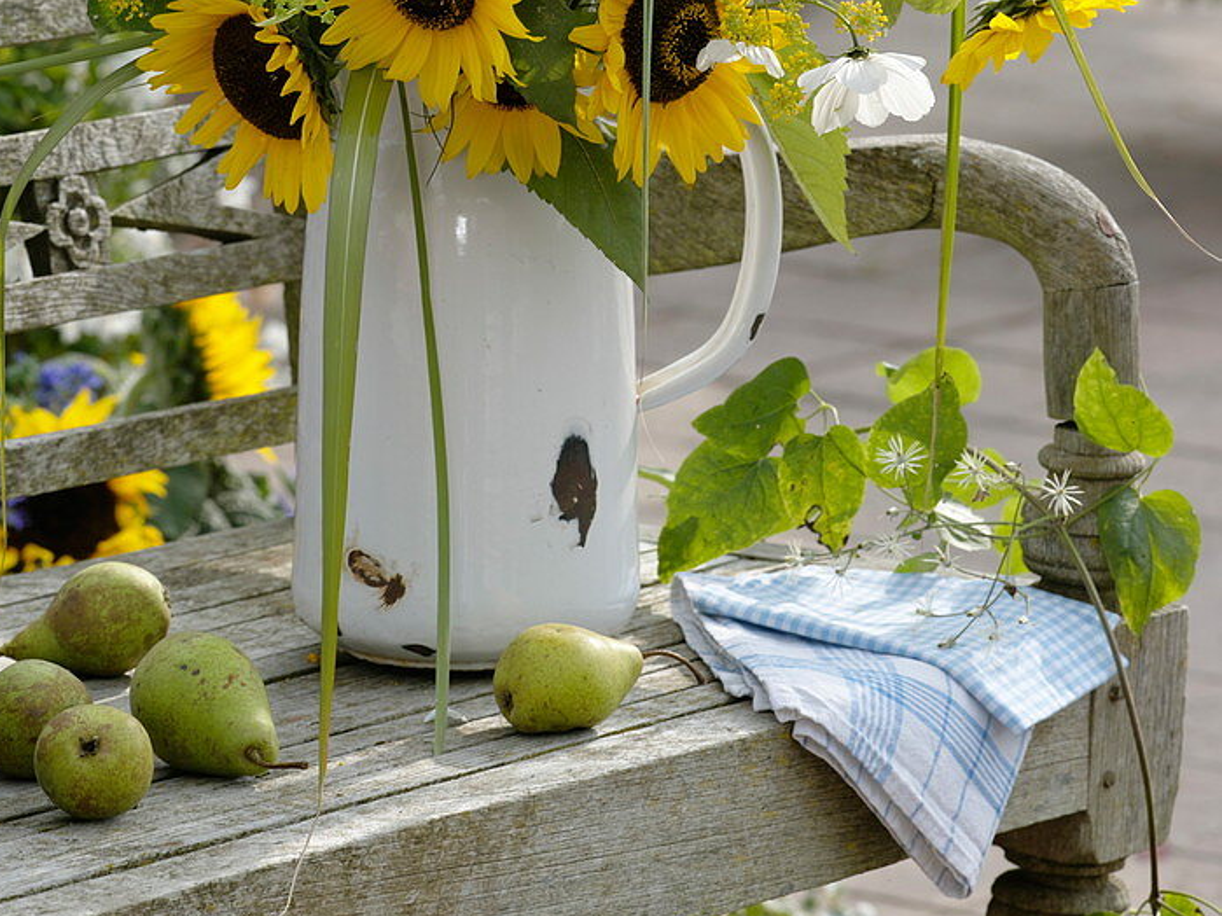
viewer distance to the ornamental grass blade at (347, 343)	5.8 ft
the blue and white checkered cloth depth	6.4 ft
estimated depth of the point at (464, 369)	6.4 ft
the green pear at (205, 707) depth from viewpoint	6.0 ft
the point at (1119, 434) camera depth	6.8 ft
